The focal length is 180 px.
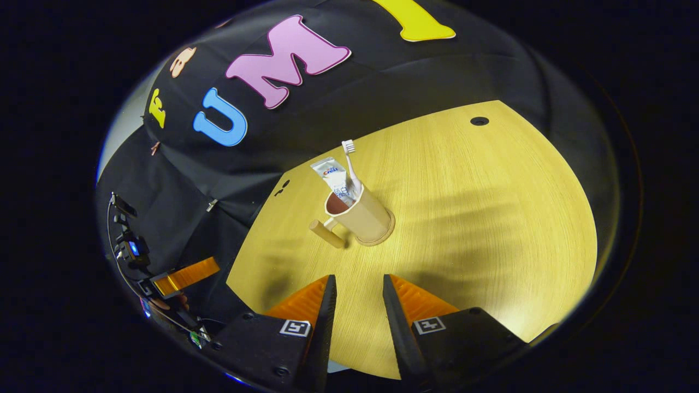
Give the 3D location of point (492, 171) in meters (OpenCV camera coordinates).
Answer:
(0.247, -0.060, 0.230)

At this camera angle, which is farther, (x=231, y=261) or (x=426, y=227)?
(x=231, y=261)

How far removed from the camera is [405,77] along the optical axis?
363 millimetres

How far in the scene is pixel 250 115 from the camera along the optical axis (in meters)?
0.516

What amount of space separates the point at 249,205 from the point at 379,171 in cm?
99.0

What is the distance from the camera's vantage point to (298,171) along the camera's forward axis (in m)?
0.817

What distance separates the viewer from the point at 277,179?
2.999 ft

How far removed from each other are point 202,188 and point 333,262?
3.686 ft

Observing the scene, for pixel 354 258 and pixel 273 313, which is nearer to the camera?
pixel 273 313

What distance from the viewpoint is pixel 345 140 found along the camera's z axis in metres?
0.645

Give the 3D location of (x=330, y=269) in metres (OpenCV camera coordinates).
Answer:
(-0.039, 0.147, 0.311)

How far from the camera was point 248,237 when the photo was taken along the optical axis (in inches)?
28.03

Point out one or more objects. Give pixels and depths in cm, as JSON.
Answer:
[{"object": "round tan coaster", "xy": [383, 237], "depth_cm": 29.2}]

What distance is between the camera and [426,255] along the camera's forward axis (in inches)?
8.88

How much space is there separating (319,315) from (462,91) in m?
0.638

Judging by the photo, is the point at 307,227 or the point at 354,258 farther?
the point at 307,227

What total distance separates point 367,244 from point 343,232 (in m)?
0.079

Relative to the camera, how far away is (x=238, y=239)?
3.551 feet
